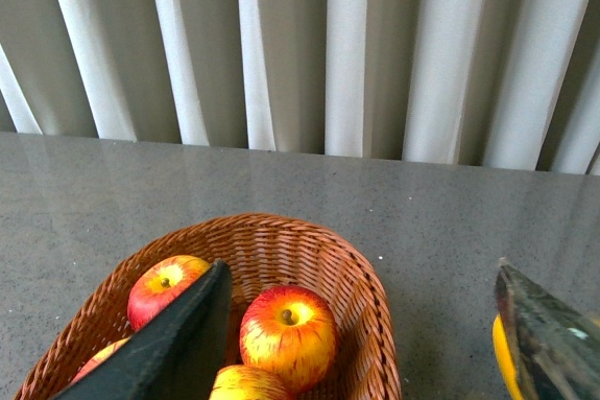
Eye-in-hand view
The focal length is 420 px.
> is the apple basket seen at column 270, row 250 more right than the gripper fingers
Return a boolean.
false
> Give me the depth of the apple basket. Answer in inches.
16.3 inches
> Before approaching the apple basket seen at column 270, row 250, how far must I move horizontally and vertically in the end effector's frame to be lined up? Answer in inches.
2.3 inches to the left and 7.5 inches down
